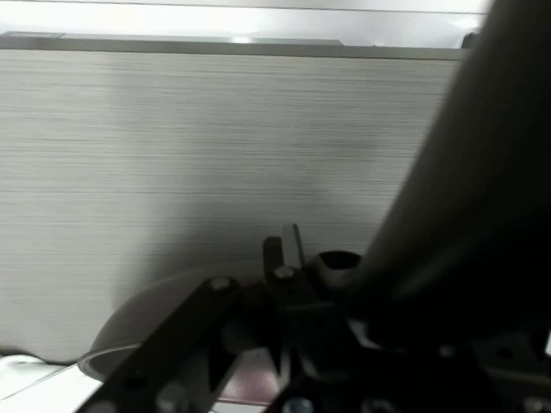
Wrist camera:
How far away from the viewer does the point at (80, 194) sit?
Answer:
13.2 inches
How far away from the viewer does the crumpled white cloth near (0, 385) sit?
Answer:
15.4 inches
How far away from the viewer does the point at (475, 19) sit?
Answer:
26.6 inches
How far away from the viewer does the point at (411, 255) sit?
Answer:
3.0 inches
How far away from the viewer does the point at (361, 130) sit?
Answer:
12.7 inches
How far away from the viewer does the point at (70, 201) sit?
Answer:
13.3 inches
